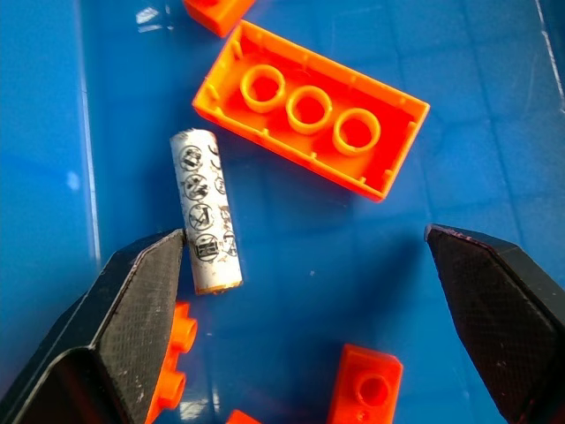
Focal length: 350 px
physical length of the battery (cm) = 5
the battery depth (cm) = 10
